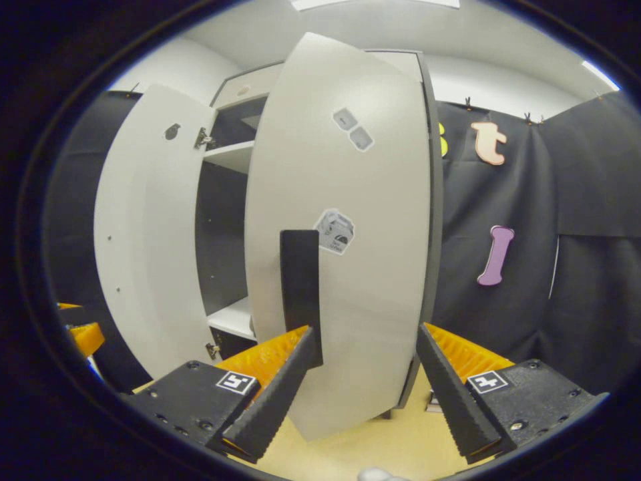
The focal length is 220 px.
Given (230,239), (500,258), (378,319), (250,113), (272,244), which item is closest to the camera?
(272,244)

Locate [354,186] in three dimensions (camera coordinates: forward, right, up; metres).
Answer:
(0.265, 0.043, 0.079)

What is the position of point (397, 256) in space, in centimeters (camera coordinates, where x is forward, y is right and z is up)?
(28.2, 10.7, -2.5)

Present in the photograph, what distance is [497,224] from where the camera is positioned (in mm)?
690

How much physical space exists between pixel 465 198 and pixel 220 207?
0.924m

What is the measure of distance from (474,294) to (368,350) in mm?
764

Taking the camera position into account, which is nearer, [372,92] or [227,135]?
[372,92]

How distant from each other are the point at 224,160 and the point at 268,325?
44.1cm

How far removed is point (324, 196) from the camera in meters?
0.260

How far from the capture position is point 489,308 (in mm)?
712

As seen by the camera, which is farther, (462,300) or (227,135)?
(462,300)

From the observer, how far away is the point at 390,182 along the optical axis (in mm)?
270

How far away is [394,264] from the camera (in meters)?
0.283

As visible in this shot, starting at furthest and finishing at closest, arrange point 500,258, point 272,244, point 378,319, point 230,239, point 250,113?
point 500,258 → point 230,239 → point 250,113 → point 378,319 → point 272,244

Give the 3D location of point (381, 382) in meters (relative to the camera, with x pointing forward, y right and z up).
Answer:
(0.305, 0.099, -0.304)

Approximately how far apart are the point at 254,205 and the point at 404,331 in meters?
0.304

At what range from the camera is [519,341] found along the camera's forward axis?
2.022ft

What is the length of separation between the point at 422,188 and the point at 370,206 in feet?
0.292

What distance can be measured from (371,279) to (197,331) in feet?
1.452

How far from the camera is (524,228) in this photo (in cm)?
62.6

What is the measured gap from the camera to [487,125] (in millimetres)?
653

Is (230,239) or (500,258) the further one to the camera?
(500,258)

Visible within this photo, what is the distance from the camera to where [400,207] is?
10.84 inches
